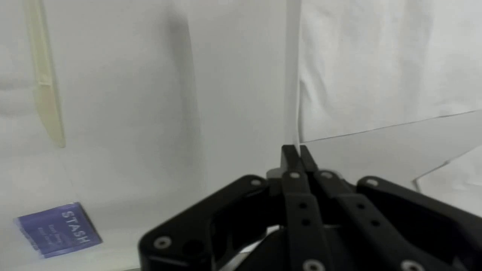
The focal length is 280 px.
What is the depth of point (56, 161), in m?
0.296
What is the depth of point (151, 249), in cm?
8.2
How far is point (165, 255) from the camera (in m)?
0.081
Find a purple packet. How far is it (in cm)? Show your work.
Pixel: (58, 230)
Edges: (27, 239), (92, 222)
Size in the image = sqrt((92 - 27)^2 + (239 - 222)^2) = 67 px
True size: about 8.2 cm
Distance from the camera = focal length * true size / size in the image = 280 * 8.2 / 67 = 34.3 cm
